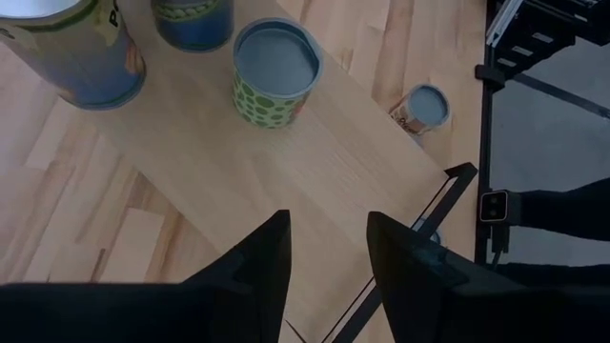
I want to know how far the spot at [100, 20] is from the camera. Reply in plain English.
Around 17 cm.
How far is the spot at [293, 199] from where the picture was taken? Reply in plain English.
It's roughly 26 cm from the lens.
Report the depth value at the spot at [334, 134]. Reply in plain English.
28 cm, roughly.
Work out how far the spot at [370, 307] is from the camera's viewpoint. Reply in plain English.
Roughly 21 cm.
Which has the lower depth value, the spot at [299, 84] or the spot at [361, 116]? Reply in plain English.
The spot at [299, 84] is nearer.
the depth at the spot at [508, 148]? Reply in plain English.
Around 164 cm.
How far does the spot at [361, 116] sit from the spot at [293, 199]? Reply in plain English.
About 10 cm apart.
